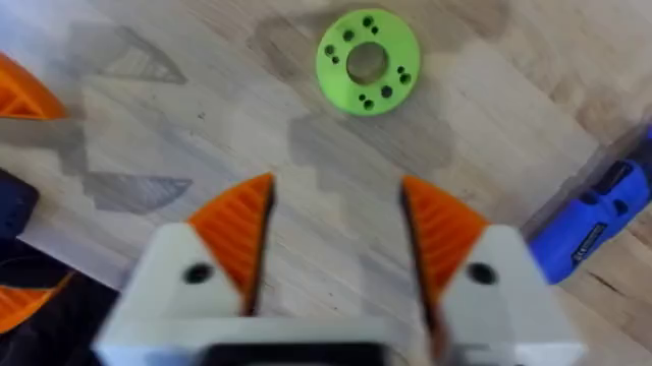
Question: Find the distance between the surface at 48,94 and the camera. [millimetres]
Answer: 202 millimetres

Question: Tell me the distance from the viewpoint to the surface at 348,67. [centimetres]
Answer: 33.4 centimetres

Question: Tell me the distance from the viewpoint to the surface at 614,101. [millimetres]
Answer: 344 millimetres

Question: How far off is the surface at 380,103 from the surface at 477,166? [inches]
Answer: 4.8 inches

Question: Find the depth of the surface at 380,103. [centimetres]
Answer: 32.8 centimetres

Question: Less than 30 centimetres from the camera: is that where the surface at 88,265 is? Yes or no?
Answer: No

